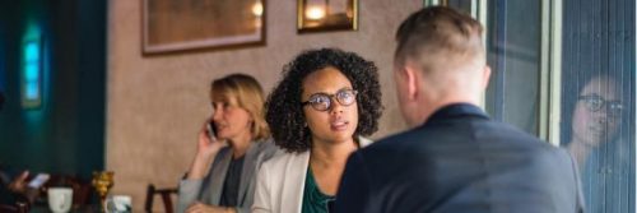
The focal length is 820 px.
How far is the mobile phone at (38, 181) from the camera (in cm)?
456.2
